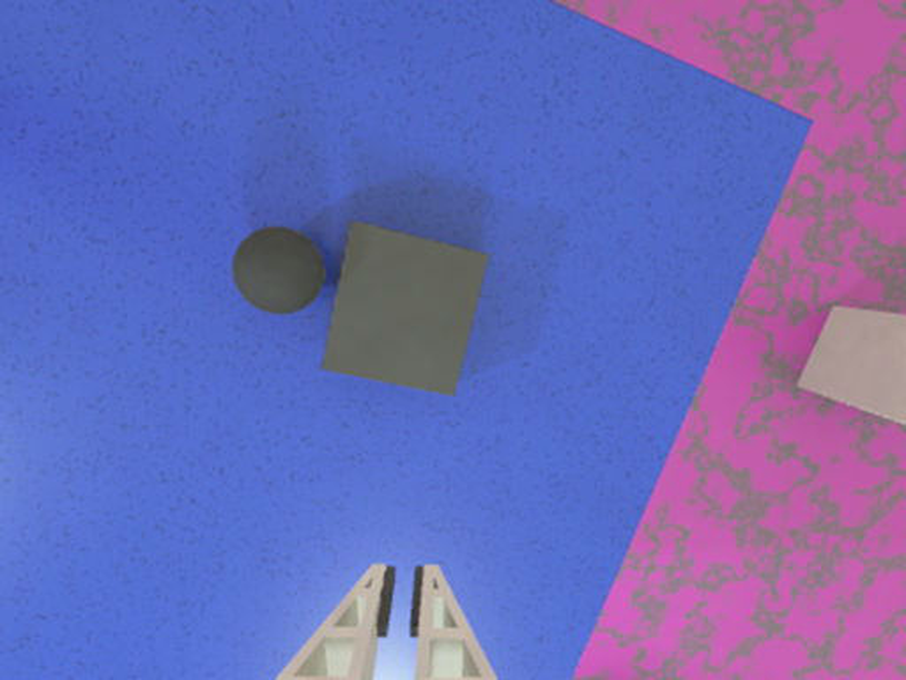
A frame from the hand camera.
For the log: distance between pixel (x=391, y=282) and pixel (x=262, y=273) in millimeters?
66
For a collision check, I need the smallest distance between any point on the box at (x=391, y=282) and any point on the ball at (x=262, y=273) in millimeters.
8
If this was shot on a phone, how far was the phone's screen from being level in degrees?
12
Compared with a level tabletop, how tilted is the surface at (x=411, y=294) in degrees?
0
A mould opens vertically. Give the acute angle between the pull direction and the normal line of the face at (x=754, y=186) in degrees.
0
